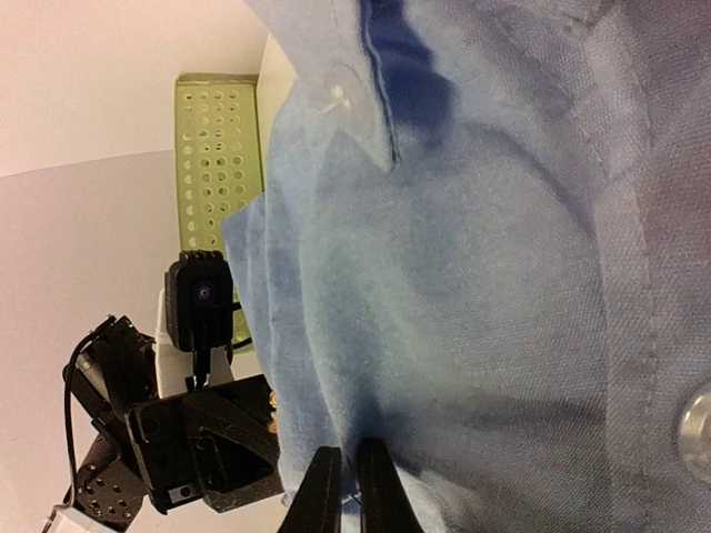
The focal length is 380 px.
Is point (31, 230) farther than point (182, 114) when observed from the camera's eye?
Yes

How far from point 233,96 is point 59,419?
19.97 inches

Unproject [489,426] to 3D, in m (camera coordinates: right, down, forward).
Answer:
(0.029, 0.033, 0.071)

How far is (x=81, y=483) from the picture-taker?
0.699ft

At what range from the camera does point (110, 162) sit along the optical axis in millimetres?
484

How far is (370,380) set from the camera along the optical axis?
0.09 metres

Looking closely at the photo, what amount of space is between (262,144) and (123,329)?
210 millimetres

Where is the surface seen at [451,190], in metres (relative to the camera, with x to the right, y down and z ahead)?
(0.022, -0.016, 0.079)

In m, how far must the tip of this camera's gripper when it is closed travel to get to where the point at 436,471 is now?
0.03

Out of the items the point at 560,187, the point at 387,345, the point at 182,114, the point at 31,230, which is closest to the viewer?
the point at 560,187

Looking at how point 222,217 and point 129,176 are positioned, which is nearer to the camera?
point 222,217

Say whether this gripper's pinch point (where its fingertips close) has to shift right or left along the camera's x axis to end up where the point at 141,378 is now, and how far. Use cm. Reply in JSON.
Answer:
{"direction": "left", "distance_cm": 14.5}

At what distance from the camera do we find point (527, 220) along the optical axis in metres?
0.07

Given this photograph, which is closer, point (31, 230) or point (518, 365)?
point (518, 365)

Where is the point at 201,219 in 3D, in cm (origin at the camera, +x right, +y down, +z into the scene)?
(-13.2, -4.3, 32.6)

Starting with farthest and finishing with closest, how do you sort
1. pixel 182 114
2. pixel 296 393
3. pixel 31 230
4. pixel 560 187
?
pixel 31 230 > pixel 182 114 > pixel 296 393 > pixel 560 187

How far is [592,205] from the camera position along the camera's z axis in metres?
0.06

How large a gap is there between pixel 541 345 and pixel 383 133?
62 mm

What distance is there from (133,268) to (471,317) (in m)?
0.52

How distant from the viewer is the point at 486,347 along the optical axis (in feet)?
0.23

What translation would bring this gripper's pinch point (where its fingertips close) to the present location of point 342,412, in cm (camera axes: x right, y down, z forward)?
(-0.1, -1.3, 0.4)

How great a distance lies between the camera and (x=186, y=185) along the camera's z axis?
0.32m

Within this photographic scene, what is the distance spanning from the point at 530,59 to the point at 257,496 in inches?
7.49

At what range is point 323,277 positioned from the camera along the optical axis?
10.5 cm

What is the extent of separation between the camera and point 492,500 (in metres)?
0.07

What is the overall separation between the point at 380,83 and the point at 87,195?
0.55 metres

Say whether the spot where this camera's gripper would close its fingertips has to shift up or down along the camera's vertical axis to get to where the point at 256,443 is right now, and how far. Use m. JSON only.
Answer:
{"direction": "down", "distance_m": 0.024}
